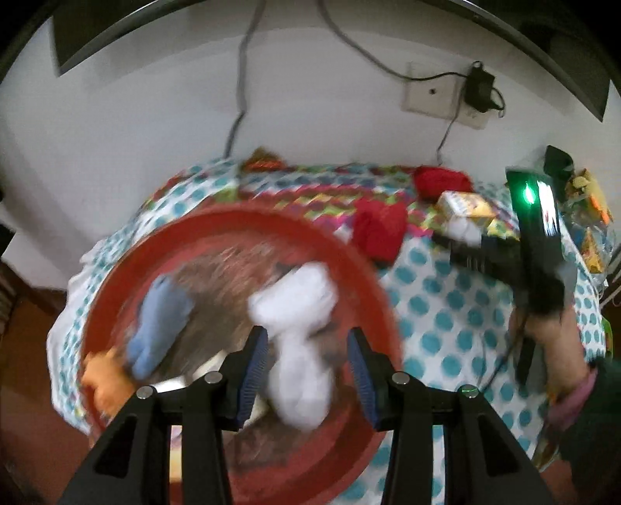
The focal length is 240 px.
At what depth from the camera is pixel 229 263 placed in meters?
0.26

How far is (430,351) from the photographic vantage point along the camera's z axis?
20.0 centimetres

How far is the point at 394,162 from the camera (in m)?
0.37

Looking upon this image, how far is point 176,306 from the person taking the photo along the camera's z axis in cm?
19.7

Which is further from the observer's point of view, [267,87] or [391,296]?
[267,87]

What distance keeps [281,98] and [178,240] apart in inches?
9.82

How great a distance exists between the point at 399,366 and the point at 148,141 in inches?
19.33

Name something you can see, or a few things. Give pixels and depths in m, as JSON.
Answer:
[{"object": "blue sock", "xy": [159, 323], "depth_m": 0.177}, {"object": "white sock", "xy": [299, 334], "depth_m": 0.177}, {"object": "red round basin", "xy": [349, 264], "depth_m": 0.226}]

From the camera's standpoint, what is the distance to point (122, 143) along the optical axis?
304mm

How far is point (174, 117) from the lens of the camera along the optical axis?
11.39 inches

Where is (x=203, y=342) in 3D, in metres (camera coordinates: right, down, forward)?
(-0.100, 0.072, 0.210)

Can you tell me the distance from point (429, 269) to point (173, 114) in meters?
0.44

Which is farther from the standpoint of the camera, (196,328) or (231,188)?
(231,188)

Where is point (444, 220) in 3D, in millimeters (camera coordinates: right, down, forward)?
(202, -69, 302)

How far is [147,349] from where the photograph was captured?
0.544 ft

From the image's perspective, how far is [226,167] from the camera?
0.34 meters

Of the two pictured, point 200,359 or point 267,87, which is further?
point 267,87

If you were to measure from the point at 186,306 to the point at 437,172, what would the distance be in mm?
372
